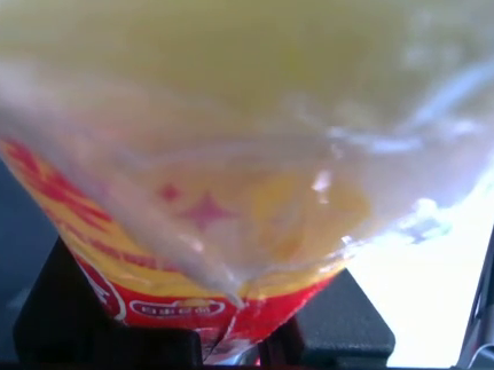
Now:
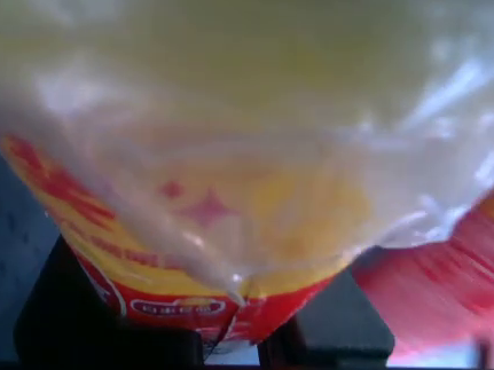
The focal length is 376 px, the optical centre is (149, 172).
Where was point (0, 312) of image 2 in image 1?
out of view
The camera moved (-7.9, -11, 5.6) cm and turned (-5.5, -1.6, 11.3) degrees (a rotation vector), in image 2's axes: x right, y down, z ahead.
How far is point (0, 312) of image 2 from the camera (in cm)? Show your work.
Same point in image 1: out of view, so can't triangulate
Estimated depth ~ 25.9 cm
